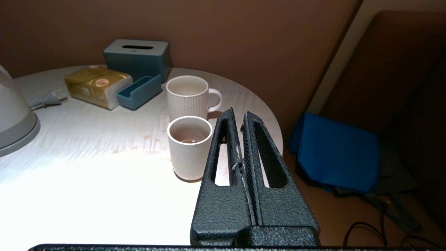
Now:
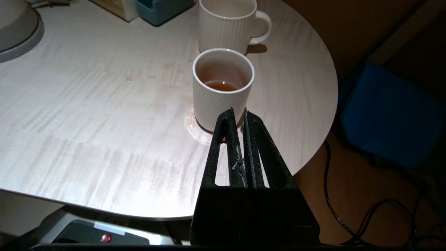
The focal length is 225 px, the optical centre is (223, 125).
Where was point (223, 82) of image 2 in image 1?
[192, 141]
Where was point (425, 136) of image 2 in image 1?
[369, 162]
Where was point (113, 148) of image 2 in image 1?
[108, 207]
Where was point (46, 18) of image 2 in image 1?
[42, 117]
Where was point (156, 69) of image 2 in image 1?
[137, 141]
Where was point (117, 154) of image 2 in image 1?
[112, 212]
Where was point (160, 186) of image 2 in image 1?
[151, 230]
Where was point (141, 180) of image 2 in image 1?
[135, 228]
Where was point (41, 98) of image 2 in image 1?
[40, 178]
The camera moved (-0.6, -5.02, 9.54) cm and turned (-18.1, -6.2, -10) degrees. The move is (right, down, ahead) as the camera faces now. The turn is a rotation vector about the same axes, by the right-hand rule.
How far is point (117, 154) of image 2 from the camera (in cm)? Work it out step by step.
Same point in image 1: (112, 212)
Lens distortion: small
Without the rotation = (112, 212) rotated by (18.1, 6.2, 10) degrees = (140, 119)
Disparity in y = 119 - 154 = -35 px
Pixels from centre = 119 - 125 = -6 px
Depth = (focal length * move down - pixels from centre * move ahead) / disparity = (225 * (-5.02) - (-6) * 9.54) / (-35) = (-1129.5 - (-57.24)) / (-35) = -1072.26 / (-35) = 30.6 cm
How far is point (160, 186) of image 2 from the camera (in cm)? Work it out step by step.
Same point in image 1: (151, 230)
Lens distortion: small
Without the rotation = (151, 230) rotated by (18.1, 6.2, 10) degrees = (172, 141)
Disparity in y = 141 - 186 = -45 px
Pixels from centre = 141 - 125 = 16 px
Depth = (focal length * move down - pixels from centre * move ahead) / disparity = (225 * (-5.02) - 16 * 9.54) / (-45) = (-1129.5 - 152.64) / (-45) = -1282.14 / (-45) = 28.5 cm
